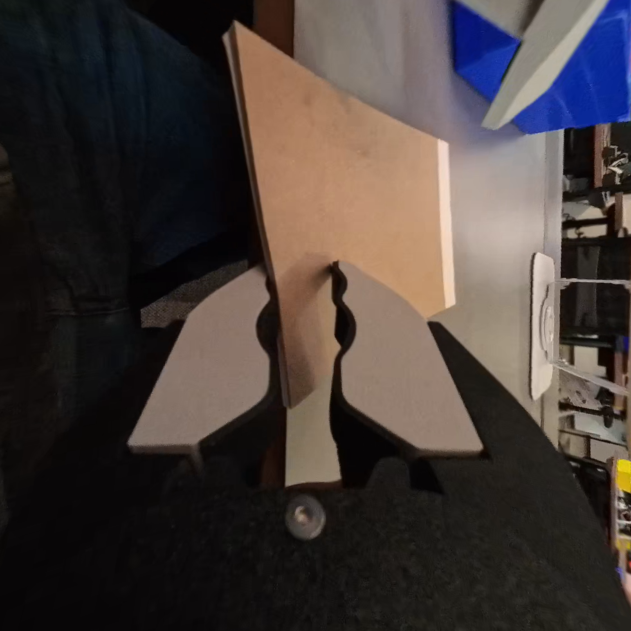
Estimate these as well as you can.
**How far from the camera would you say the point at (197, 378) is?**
0.077 meters

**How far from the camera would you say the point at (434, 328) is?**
0.092 meters

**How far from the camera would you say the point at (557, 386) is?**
0.689 meters

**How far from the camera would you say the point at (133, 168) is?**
0.223 meters

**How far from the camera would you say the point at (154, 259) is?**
0.280 meters

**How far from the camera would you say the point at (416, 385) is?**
0.077 meters

